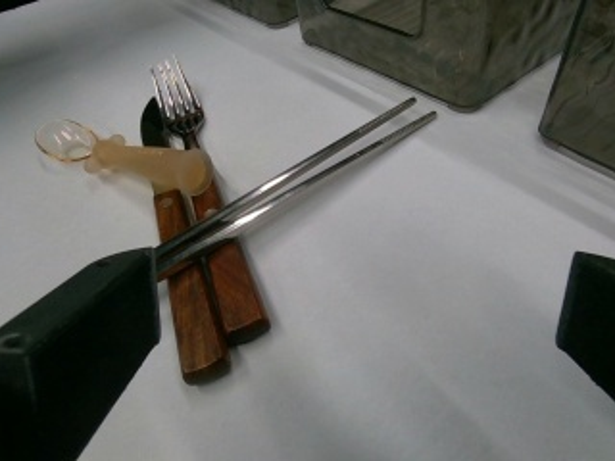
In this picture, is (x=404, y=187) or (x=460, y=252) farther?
(x=404, y=187)

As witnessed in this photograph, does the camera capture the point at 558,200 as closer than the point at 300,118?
Yes

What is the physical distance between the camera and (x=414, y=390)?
12.8 cm

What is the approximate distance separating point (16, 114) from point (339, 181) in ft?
0.823

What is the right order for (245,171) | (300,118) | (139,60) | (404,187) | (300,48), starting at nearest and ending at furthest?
(404,187) → (245,171) → (300,118) → (300,48) → (139,60)

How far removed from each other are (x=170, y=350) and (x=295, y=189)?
0.086 m

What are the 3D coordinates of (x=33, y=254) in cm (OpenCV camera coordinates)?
(-12.9, 1.1, 19.8)

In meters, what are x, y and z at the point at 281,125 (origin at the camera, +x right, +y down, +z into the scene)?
(-0.014, -0.059, 0.235)

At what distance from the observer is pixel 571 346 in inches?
3.29

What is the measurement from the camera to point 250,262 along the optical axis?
17.4cm

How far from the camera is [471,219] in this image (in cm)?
17.0

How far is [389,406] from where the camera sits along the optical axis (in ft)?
0.416

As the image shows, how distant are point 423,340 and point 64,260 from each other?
16.1 centimetres

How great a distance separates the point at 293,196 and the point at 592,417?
0.134m

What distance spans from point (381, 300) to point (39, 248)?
0.163 m

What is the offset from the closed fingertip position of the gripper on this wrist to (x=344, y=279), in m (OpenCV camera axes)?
(0.004, 0.012, 0.048)

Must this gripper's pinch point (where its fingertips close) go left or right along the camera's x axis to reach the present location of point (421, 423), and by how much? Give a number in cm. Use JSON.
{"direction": "right", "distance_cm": 2.3}

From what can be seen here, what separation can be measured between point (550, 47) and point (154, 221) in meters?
0.232

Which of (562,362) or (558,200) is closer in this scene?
(562,362)

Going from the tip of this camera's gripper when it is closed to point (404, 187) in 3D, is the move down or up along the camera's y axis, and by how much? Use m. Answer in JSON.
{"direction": "up", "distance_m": 0.026}

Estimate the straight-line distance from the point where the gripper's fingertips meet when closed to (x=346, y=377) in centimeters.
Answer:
4.7

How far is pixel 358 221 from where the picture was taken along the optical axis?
17.8cm

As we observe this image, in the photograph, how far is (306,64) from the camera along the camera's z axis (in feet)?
0.911

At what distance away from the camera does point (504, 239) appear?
0.528 feet

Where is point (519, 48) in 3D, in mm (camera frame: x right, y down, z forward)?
(108, -92, 209)

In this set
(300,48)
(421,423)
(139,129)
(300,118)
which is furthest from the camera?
(300,48)

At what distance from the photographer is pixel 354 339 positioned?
14.3cm
